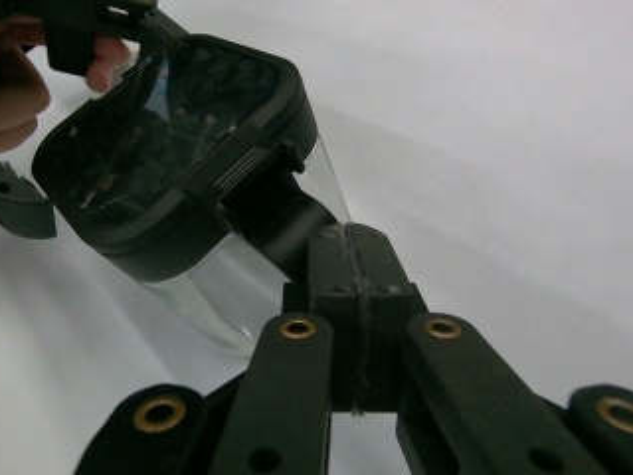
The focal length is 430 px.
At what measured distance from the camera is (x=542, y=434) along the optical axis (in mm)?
51

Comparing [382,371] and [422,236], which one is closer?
[382,371]

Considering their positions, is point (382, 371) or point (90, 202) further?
point (90, 202)

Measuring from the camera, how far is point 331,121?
23.5 centimetres

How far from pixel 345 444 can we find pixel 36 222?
135mm

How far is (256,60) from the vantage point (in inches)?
4.89

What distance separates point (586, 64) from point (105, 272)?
0.845 ft

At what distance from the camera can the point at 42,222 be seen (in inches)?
6.17

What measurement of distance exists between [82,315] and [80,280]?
0.02 meters

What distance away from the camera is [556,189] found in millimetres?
171

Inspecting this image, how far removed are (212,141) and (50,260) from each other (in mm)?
183

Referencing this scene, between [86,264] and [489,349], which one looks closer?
[489,349]

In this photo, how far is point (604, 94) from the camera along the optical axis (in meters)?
0.19

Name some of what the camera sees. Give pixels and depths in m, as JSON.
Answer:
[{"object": "lid", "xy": [177, 139], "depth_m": 0.116}]

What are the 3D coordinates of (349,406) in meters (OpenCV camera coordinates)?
(0.006, 0.032, 0.081)

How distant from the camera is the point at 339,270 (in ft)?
0.27

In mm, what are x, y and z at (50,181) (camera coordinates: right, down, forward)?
(-78, -17, 124)

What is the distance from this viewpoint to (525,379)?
13.6 cm
